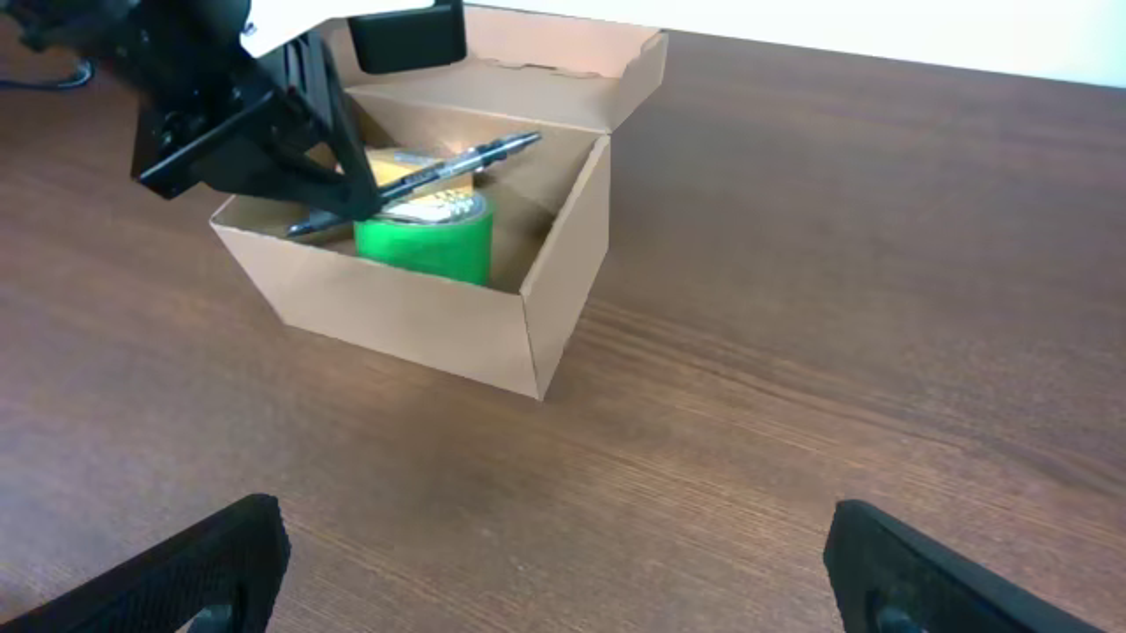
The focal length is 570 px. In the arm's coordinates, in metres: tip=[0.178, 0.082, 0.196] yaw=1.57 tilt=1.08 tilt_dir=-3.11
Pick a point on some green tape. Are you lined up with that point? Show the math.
Green tape: pixel (444, 248)
Spot straight below the gripper: below the picture
Offset right in the picture ≈ -0.079 m
Offset up in the picture ≈ 0.211 m
Picture right, in the arm's axes = (cos(yaw), sin(yaw)) = (cos(1.57), sin(1.57)) = (0.001, 1.000)
Picture up, in the arm's axes = (-sin(yaw), cos(yaw)) = (-1.000, 0.001)
Move = offset right × picture right + offset up × picture up = -0.079 × (0.001, 1.000) + 0.211 × (-1.000, 0.001) = (-0.211, -0.079) m
Target = tip + move = (0.178, 0.082) + (-0.211, -0.079) = (-0.033, 0.003) m
Length of the move = √((-0.211)² + (-0.079)²) = 0.225 m
Lined up (within 0.02 m)? 0.225 ≥ 0.02, so no
